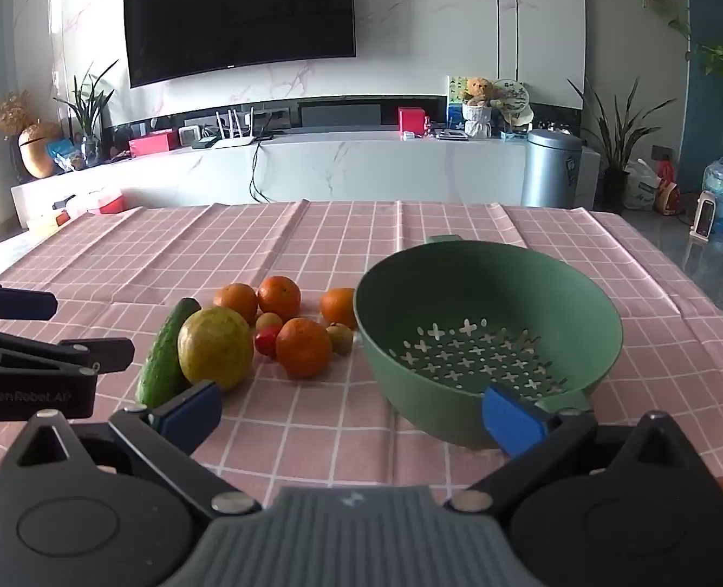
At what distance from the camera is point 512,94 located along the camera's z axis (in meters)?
1.705

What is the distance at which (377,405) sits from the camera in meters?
0.298

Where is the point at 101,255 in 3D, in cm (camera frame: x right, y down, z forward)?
(-42.3, -6.1, 56.1)

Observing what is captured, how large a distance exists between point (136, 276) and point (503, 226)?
0.532 meters

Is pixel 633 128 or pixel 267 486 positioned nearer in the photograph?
pixel 267 486

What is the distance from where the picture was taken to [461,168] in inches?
68.35

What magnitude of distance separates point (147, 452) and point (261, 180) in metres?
1.886

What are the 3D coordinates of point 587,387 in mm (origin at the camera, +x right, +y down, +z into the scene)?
(126, 53, 197)

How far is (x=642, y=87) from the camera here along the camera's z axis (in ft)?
5.336

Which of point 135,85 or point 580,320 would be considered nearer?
point 580,320

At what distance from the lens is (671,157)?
1809 mm

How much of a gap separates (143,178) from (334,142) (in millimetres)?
1019

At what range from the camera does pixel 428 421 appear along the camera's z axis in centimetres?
23.3

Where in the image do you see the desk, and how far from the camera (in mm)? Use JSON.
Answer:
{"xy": [305, 444], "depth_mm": 270}

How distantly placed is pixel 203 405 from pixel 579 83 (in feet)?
7.377

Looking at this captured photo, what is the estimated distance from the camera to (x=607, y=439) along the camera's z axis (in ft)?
0.256

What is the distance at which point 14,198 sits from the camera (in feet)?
6.197

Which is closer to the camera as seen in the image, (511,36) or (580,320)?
(580,320)

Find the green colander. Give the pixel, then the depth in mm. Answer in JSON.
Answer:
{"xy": [489, 325], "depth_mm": 368}

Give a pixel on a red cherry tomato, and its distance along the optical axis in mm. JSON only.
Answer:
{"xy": [267, 341], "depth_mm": 342}
